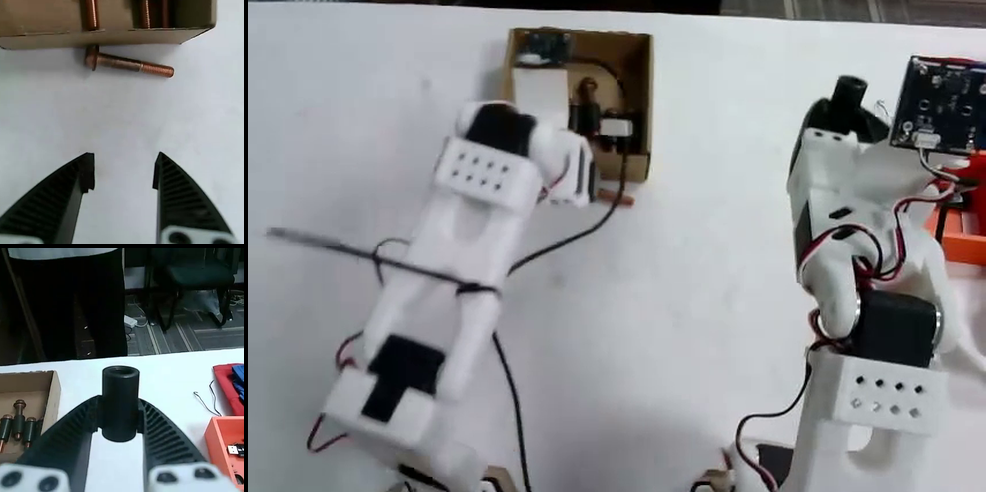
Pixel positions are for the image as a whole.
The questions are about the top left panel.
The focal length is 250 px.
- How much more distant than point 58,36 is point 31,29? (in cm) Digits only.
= 3.7
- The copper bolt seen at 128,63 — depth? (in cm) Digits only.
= 20.6
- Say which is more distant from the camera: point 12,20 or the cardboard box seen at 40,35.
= point 12,20
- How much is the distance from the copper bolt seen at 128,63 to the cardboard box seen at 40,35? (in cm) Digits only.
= 7.5
